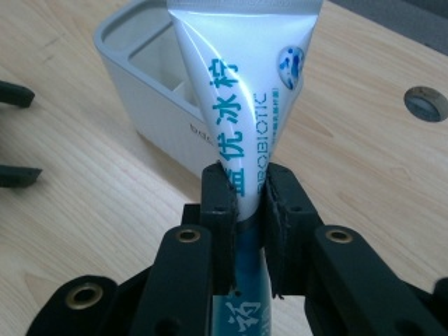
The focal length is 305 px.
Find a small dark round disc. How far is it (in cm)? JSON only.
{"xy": [427, 102], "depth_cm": 33.5}
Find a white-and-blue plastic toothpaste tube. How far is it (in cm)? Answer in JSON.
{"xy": [240, 111], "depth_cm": 8.2}
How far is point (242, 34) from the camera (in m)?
0.078
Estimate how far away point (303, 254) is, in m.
0.078
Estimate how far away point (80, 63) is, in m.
0.354
